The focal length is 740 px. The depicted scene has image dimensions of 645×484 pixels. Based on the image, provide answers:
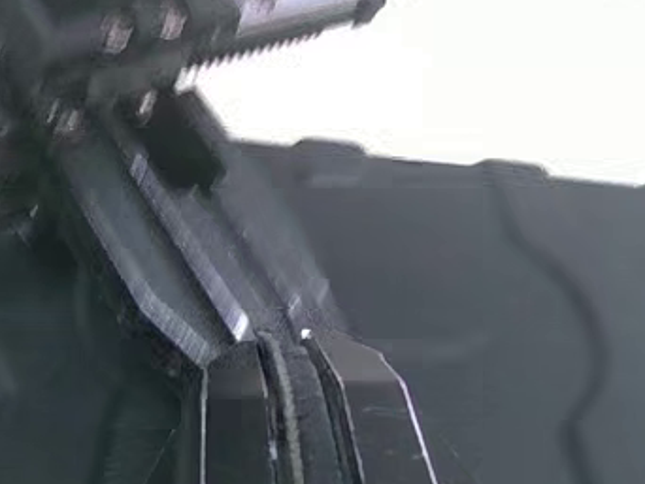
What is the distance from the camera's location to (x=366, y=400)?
7.2cm

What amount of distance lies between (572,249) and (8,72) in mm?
125

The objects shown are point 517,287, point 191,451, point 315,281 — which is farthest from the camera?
point 517,287

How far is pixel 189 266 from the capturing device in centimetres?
10.8

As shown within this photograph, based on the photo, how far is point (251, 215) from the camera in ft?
0.395

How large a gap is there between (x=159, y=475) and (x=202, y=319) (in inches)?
1.65

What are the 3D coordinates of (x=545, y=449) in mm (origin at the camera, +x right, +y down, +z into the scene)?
(37, 35, 125)

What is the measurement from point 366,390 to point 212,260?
4.4 cm

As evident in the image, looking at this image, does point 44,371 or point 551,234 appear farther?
point 551,234

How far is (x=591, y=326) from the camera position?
6.03 inches

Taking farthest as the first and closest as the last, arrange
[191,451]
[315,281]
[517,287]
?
1. [517,287]
2. [315,281]
3. [191,451]

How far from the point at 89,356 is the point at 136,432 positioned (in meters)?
0.018

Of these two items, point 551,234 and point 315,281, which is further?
point 551,234

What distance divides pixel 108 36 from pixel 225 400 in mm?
64

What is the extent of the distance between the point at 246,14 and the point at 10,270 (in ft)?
0.210

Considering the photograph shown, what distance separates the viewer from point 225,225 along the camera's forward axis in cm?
11.6

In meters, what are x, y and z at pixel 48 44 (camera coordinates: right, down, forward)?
(-0.040, -0.029, 0.104)

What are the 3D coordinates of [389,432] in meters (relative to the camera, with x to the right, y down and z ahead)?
(0.006, 0.018, 0.068)

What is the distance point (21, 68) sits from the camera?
11.0 centimetres

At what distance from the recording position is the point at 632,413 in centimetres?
13.5

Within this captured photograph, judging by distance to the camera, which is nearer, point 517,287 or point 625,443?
point 625,443

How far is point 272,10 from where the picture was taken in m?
0.132

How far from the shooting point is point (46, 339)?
12.4 centimetres
